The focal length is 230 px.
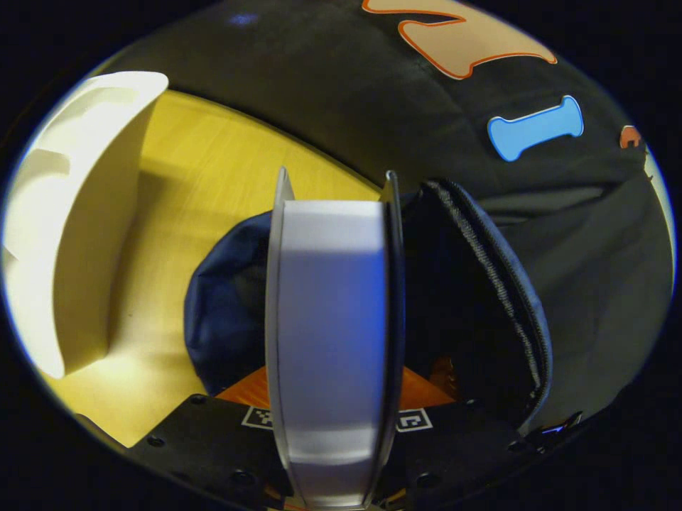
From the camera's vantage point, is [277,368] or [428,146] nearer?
[277,368]

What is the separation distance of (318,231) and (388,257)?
0.085ft

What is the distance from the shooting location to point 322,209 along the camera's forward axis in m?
0.078

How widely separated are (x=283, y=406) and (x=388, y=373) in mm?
39

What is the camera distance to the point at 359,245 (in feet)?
0.251

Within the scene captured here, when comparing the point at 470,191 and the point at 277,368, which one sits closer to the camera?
the point at 277,368

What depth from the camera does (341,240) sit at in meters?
0.076

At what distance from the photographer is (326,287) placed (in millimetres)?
72

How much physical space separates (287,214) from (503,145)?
35.5cm

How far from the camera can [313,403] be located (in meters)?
0.063

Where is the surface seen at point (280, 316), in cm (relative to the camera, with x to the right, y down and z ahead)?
(-1.9, 2.2, 6.8)

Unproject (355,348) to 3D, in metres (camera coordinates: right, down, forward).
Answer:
(0.005, 0.035, 0.069)

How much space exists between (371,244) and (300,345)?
0.045m

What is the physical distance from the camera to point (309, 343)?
68 mm

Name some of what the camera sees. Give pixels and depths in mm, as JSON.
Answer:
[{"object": "book", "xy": [330, 319], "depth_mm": 70}]

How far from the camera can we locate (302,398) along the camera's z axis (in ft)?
0.205

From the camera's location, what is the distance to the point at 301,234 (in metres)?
0.076

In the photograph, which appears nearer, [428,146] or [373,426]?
[373,426]
